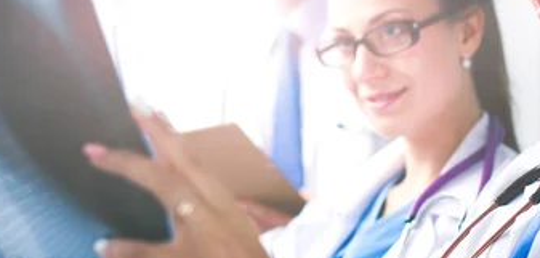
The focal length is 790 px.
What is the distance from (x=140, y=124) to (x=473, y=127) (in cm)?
40

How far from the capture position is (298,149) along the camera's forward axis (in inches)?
39.9

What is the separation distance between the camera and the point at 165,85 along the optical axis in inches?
40.8

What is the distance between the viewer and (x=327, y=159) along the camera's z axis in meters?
1.01

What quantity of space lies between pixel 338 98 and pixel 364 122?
4 cm

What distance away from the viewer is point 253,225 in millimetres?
996

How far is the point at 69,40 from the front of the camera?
90 cm

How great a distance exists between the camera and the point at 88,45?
92 cm

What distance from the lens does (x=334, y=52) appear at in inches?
38.0

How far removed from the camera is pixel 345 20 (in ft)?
3.09

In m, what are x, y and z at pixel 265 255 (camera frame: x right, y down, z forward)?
(-0.01, 0.16, 0.99)

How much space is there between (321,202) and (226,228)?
0.13m

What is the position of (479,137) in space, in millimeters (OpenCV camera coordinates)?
(243, 9, 925)

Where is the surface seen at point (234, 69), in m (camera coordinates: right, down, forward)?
(-0.05, -0.08, 1.04)

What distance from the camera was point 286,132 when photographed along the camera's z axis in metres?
1.02

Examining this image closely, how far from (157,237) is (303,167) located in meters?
0.21

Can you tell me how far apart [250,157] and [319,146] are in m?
0.09

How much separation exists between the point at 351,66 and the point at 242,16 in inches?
6.7
